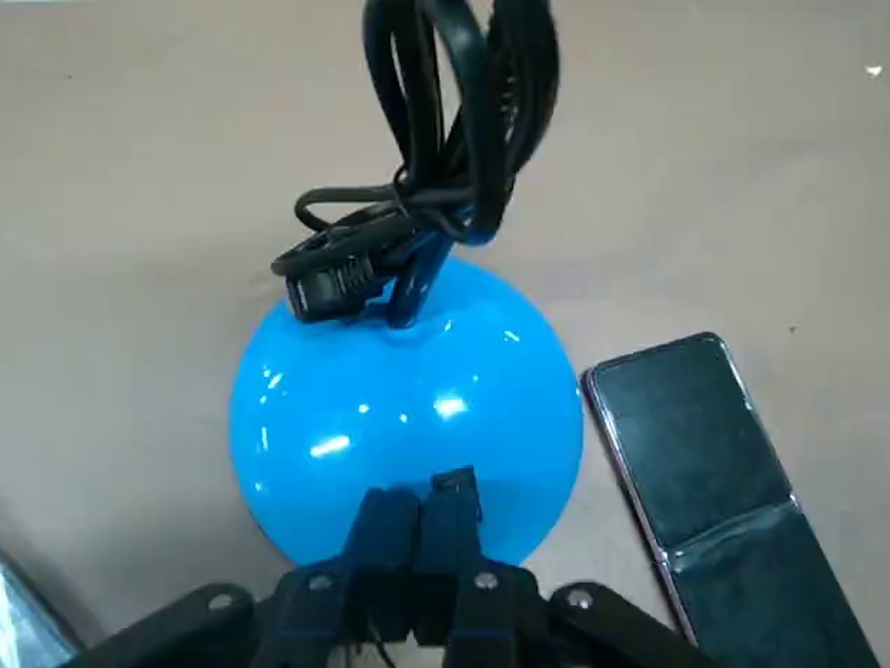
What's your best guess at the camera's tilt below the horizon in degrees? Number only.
68

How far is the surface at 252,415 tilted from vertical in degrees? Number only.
85

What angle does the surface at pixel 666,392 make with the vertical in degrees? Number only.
89

